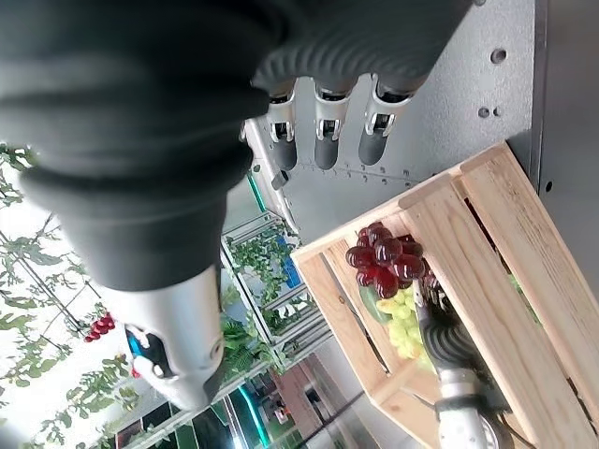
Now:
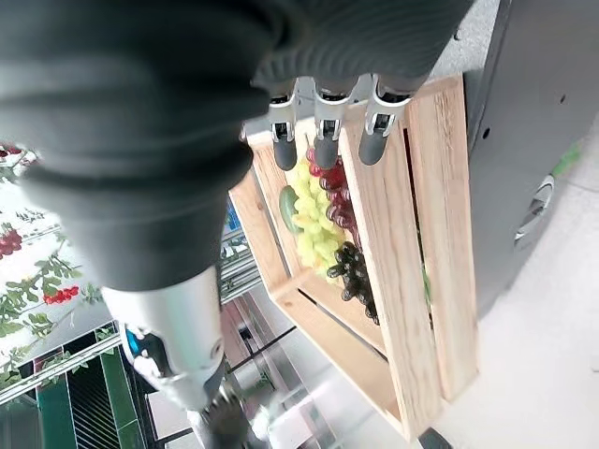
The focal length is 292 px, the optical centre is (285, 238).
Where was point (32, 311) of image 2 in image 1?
[122, 386]
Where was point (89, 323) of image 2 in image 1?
hidden
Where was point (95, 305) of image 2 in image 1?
hidden
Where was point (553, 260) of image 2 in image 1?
out of view
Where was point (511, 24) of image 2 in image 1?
[550, 92]
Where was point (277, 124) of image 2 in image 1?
on the gripper
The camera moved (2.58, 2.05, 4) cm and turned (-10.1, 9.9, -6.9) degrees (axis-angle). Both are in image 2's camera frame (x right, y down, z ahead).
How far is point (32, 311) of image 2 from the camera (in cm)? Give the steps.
In image 1: (122, 386)
Lens distortion: small
Without the rotation = (122, 386) rotated by (10.1, -9.9, 6.9) degrees = (48, 316)
Parallax in x = 48 - 32 = 16 px
Pixels from centre = 48 - 285 = -237 px
Depth = (focal length * move right - pixels from centre * move ahead) / parallax = (292 * 2.58 - (-237) * 4) / 16 = (753.36 - (-948)) / 16 = 1701.36 / 16 = 106.3 cm
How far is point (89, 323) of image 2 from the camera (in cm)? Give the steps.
In image 1: hidden, so can't triangulate
Depth by eye: about 120.6 cm
